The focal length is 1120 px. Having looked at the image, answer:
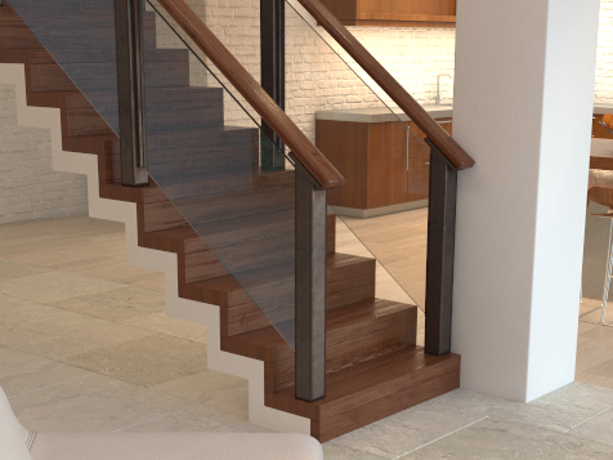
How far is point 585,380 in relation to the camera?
17.2 feet

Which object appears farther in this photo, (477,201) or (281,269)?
(477,201)

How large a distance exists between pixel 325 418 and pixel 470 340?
38.6 inches

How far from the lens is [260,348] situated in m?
4.53

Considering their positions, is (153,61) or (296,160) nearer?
(296,160)

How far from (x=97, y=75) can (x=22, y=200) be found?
499cm

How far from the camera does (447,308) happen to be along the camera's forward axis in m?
5.06

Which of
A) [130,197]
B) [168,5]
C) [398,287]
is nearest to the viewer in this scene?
[168,5]

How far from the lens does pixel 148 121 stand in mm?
4867

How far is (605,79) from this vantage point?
11903 millimetres

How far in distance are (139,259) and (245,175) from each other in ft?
2.40

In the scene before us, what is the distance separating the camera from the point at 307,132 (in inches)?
215

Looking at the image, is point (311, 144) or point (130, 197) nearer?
point (311, 144)

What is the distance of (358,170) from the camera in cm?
529

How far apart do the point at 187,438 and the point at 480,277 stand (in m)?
2.33

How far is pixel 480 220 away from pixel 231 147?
1.17 meters

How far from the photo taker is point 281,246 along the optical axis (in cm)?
445

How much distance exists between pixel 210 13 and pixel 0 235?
159 inches

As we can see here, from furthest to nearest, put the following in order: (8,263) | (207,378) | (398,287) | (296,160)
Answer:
(8,263), (398,287), (207,378), (296,160)

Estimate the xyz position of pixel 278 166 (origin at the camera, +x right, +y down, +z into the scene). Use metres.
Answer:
(-0.11, -0.24, 4.40)

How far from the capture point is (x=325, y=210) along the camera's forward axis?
4327 millimetres

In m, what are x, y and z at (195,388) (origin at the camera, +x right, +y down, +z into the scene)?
(-0.51, 0.73, 5.10)

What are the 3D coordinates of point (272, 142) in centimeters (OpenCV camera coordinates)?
(-13, -33, 441)
